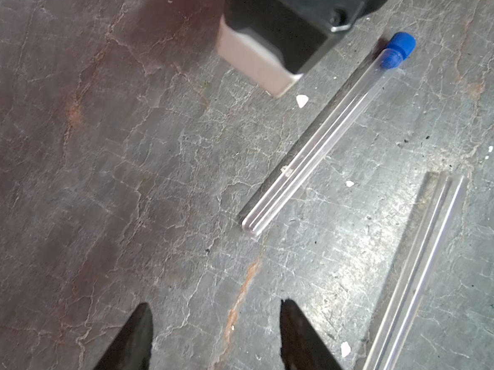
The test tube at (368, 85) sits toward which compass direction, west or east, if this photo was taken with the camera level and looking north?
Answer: east
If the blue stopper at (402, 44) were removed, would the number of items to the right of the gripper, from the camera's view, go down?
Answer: yes
